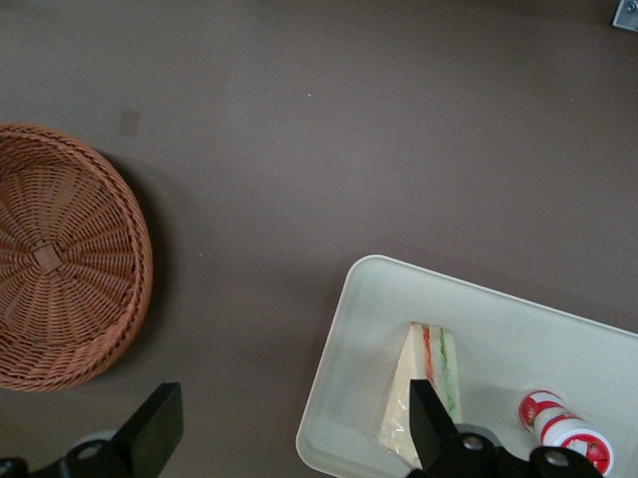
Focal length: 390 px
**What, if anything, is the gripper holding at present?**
The gripper does not appear to be holding anything.

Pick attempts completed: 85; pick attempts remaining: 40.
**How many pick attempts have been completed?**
A total of 85 pick attempts have been completed.

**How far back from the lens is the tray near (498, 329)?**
16.9 inches

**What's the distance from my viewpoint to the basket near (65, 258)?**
17.9 inches

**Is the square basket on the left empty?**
The basket is round, and empty.

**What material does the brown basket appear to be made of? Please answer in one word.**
Wicker

